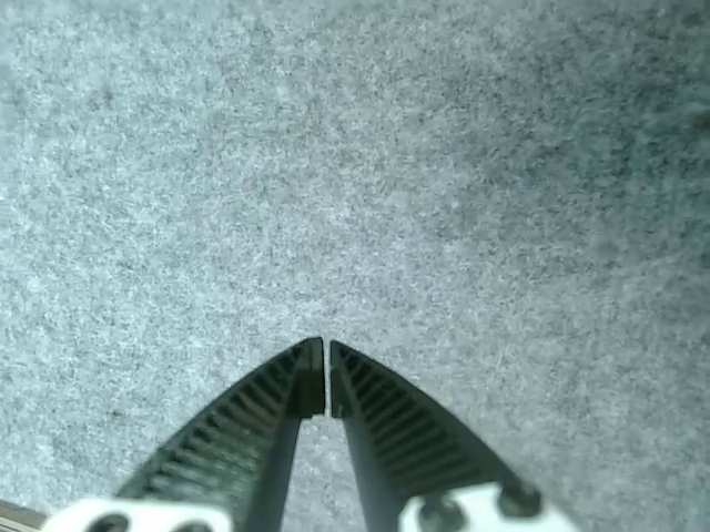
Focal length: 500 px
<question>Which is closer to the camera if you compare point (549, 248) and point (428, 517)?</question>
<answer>point (428, 517)</answer>
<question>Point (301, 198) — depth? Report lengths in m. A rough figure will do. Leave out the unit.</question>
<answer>0.22</answer>
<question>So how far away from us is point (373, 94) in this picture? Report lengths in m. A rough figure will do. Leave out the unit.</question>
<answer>0.21</answer>
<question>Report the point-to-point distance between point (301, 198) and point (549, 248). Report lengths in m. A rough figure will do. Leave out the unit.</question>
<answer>0.11</answer>
